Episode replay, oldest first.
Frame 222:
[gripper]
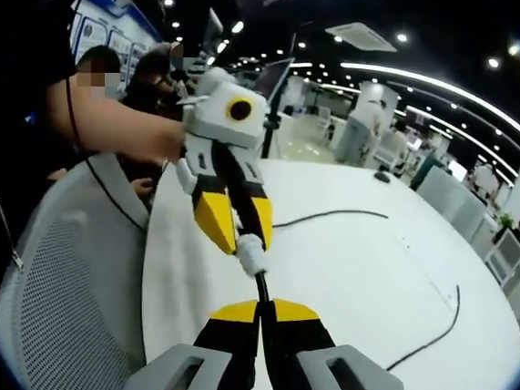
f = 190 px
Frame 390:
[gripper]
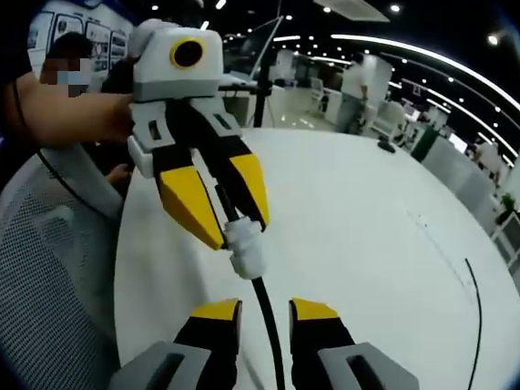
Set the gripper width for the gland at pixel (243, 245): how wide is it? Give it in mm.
16
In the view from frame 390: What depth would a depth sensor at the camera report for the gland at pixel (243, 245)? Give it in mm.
93
